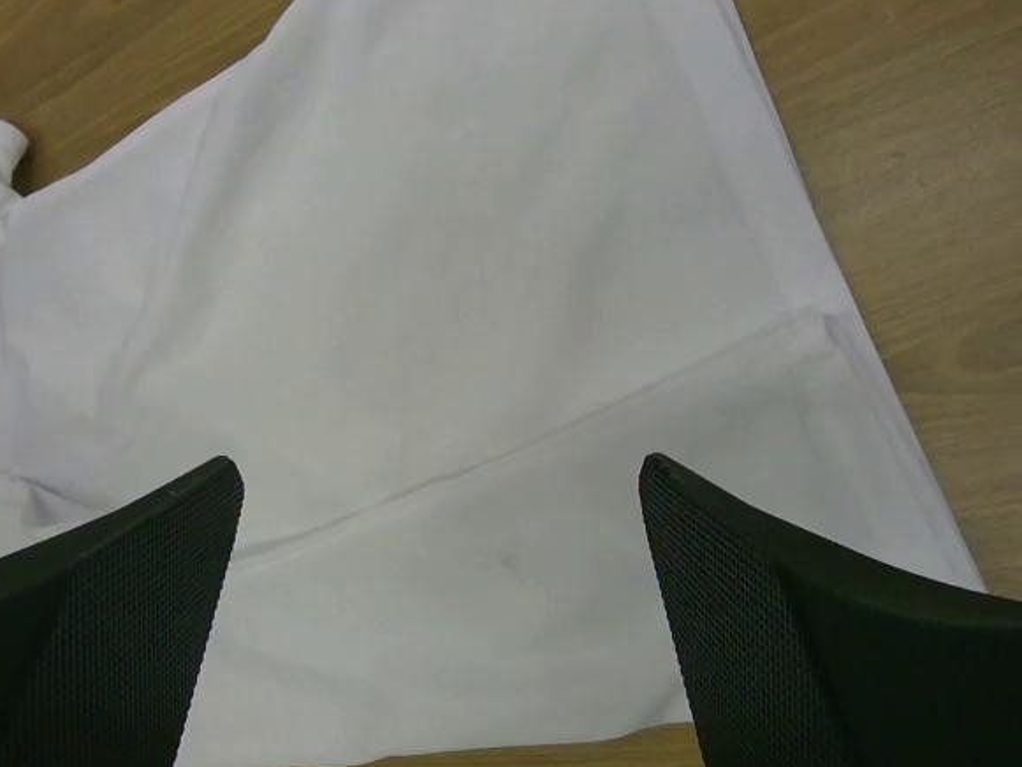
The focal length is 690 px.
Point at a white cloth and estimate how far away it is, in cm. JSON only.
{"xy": [477, 247], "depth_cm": 27.2}
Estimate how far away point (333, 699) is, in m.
0.324
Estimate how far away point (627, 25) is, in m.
0.240
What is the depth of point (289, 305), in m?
0.313
